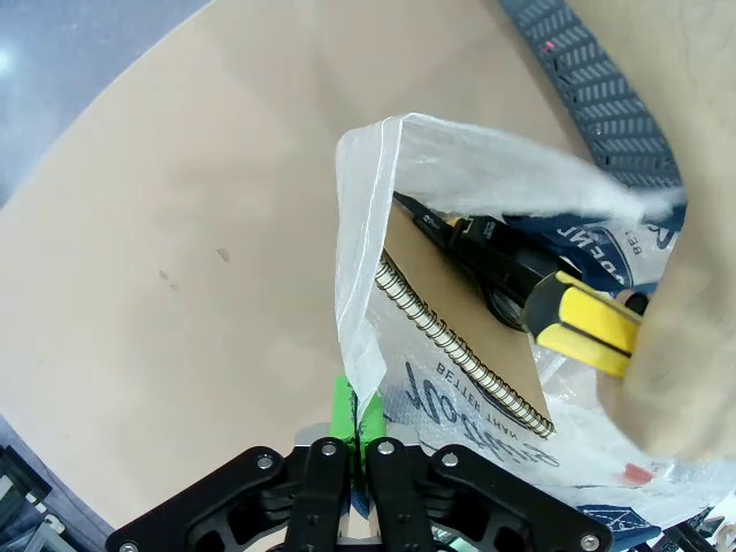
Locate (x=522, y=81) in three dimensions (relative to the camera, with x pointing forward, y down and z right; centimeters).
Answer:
(33.1, -18.2, 14.1)

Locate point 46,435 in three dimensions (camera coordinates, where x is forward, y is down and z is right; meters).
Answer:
(0.359, 0.179, -0.374)

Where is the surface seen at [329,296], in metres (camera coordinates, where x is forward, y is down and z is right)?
(0.361, 0.012, -0.033)

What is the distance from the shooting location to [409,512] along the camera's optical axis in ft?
0.270

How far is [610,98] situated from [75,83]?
4.824ft

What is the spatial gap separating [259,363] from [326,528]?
12.07 inches

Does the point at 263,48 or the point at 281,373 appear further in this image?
the point at 281,373

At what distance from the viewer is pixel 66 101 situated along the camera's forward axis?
1033mm

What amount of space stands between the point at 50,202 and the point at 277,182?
226 mm

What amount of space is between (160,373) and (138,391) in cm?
3.6

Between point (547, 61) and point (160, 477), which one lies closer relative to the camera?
point (547, 61)

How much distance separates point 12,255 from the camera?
1.021ft

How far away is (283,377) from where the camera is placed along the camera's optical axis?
375 millimetres

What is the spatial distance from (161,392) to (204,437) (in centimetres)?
6.3

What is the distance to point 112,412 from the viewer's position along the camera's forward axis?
363mm

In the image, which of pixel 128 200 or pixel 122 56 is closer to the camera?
pixel 128 200

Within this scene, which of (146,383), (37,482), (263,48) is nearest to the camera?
(263,48)

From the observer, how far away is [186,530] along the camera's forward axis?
7.3 centimetres

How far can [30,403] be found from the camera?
348 millimetres

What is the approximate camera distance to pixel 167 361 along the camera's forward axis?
1.174 ft

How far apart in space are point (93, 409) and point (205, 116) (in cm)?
31.7

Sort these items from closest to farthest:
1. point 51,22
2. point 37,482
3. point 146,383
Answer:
point 146,383 < point 51,22 < point 37,482

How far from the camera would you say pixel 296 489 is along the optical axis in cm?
9.5
